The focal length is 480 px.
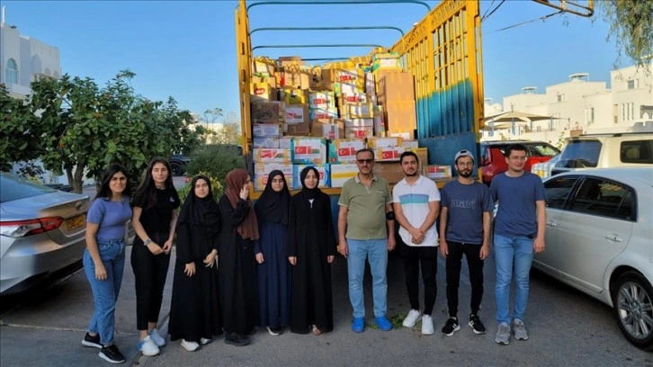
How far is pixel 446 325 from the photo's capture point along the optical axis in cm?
428

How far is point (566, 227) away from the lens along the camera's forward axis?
15.9 ft

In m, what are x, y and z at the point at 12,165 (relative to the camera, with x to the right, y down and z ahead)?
(-4.76, -0.27, 7.20)

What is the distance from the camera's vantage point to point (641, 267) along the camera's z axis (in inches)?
147

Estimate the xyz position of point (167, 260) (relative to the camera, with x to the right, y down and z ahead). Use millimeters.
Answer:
(-1308, 633, 3918)

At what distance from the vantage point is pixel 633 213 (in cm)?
396

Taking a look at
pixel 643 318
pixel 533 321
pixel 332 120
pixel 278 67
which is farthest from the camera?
pixel 278 67

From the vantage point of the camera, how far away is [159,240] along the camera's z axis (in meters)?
3.82

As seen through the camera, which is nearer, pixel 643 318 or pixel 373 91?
pixel 643 318

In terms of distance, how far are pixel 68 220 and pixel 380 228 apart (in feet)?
9.79

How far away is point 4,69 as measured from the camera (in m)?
24.1

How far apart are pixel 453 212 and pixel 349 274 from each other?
3.62ft

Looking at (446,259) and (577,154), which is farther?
(577,154)

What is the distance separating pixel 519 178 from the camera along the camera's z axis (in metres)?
4.06

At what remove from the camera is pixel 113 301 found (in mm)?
3750

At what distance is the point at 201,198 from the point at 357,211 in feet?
4.47

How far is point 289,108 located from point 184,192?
3.67 m

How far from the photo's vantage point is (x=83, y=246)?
4801 millimetres

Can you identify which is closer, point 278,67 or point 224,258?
point 224,258

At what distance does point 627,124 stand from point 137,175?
1501 inches

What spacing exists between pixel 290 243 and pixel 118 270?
1.42 meters

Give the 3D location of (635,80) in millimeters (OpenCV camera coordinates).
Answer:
(25150, -8383, 38719)

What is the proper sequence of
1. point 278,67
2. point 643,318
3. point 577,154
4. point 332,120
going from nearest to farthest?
1. point 643,318
2. point 332,120
3. point 278,67
4. point 577,154
